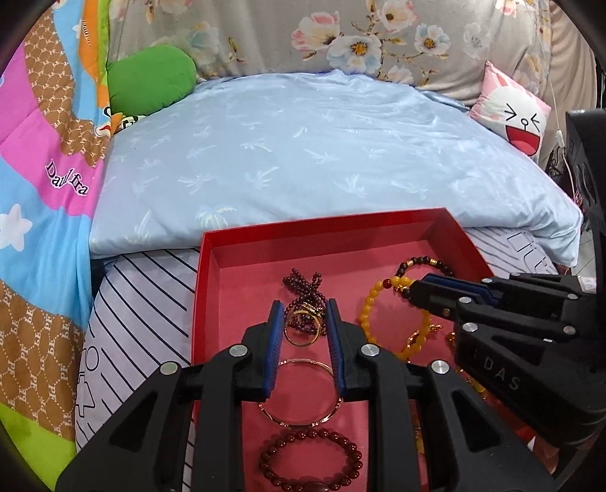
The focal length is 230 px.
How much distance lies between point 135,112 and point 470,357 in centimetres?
82.9

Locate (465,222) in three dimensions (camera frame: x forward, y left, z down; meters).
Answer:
(0.242, -0.205, -0.029)

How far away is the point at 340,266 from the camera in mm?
218

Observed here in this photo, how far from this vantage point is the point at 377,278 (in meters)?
0.210

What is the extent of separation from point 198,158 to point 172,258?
0.152m

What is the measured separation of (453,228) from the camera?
0.665 ft

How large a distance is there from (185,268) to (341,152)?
0.250 m

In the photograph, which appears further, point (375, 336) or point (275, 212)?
point (275, 212)

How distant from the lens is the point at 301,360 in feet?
0.520

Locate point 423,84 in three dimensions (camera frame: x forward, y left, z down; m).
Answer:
(0.745, -0.533, -0.713)

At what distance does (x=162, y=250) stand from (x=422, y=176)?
1.113 ft

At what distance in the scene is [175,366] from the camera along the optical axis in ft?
0.202

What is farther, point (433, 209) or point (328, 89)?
point (328, 89)

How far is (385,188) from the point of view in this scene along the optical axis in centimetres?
25.5

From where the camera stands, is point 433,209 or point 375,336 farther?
point 433,209

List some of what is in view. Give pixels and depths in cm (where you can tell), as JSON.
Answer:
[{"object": "dark red bead strand", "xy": [304, 287]}, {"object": "thin gold bangle", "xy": [299, 393]}, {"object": "red bead bracelet", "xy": [310, 462]}, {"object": "red tray", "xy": [318, 234], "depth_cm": 20.4}, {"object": "thin gold ring", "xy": [303, 327]}, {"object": "green cushion", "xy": [152, 75], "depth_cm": 46.4}]

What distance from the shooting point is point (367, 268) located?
217mm

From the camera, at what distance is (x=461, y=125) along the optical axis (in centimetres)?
55.0
